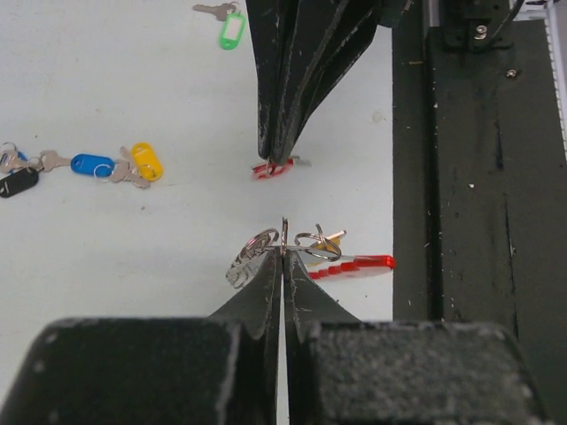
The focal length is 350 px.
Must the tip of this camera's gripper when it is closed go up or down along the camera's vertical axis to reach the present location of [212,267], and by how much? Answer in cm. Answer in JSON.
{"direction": "down", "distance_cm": 3.2}

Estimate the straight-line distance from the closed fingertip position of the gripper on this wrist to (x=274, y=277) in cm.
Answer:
4.2

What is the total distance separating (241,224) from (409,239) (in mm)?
160

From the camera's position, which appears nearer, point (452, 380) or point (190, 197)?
point (452, 380)

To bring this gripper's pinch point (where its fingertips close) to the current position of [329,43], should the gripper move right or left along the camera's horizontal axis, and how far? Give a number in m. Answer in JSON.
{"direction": "right", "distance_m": 0.019}

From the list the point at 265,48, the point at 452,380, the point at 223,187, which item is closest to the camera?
the point at 452,380

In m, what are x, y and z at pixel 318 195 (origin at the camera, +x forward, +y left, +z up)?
(0.337, -0.031, 0.019)

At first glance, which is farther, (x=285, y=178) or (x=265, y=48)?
(x=285, y=178)

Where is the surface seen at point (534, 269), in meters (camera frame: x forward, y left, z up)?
(0.302, -0.218, -0.048)

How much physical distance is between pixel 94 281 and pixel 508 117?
43.7 centimetres

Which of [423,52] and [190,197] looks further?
[423,52]

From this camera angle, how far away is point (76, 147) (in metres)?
0.37

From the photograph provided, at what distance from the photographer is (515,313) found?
0.29 metres

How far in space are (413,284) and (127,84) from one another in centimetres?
37.1

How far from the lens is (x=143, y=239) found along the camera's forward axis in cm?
33.8

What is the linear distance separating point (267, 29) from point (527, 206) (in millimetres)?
304

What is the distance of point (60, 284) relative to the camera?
1.090 feet

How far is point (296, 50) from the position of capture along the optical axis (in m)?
0.13

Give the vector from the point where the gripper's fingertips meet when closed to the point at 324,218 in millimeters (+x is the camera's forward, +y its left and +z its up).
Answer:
(181, -38, 15)

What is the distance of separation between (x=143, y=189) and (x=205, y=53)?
0.17 m

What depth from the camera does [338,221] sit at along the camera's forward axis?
32.9 cm

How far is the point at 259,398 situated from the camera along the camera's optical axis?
2.26 inches

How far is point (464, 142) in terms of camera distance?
0.34 meters

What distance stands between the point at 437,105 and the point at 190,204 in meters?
0.27

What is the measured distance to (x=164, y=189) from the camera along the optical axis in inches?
13.82

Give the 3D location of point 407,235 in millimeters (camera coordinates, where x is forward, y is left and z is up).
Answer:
(326, -113, -20)

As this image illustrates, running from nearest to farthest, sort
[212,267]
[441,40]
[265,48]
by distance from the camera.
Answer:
[265,48]
[212,267]
[441,40]
